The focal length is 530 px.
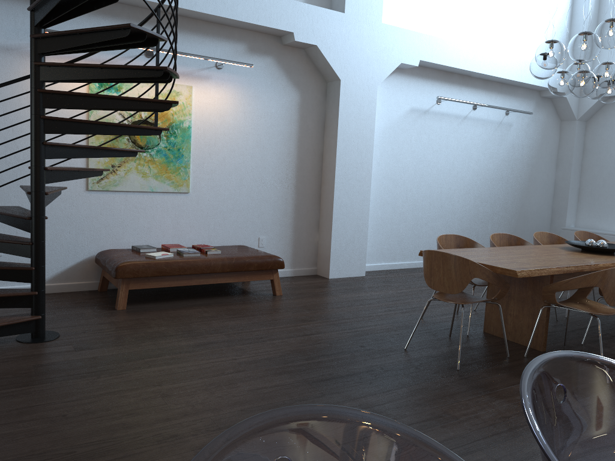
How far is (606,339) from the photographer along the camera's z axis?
485cm

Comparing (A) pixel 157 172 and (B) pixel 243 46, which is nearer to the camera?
(A) pixel 157 172

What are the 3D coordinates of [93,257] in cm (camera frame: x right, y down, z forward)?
(-227, 29, 564)

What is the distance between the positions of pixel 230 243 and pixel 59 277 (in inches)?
75.6

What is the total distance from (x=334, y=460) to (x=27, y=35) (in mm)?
5520

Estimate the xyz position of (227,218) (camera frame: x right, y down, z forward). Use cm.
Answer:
(-96, -14, 641)

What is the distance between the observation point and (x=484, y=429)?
296 cm

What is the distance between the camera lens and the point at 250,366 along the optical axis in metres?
3.71

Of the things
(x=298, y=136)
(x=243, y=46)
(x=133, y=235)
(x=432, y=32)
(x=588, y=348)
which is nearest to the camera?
(x=588, y=348)

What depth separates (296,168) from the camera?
6848 mm

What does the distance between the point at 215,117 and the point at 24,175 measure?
6.90 feet

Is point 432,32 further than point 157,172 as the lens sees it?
Yes

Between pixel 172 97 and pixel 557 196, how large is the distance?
732cm

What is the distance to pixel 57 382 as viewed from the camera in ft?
10.8

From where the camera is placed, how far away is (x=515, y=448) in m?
2.76

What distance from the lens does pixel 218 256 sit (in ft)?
18.1

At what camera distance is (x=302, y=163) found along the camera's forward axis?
6891 mm

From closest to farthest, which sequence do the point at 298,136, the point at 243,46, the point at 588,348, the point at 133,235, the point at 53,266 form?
the point at 588,348 < the point at 53,266 < the point at 133,235 < the point at 243,46 < the point at 298,136

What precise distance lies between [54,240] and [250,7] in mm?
3271

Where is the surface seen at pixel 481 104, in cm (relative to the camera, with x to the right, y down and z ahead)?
(267, -194, 815)

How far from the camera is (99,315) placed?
4.75 metres

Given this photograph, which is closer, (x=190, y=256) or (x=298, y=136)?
(x=190, y=256)

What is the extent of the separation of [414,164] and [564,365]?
7.02m
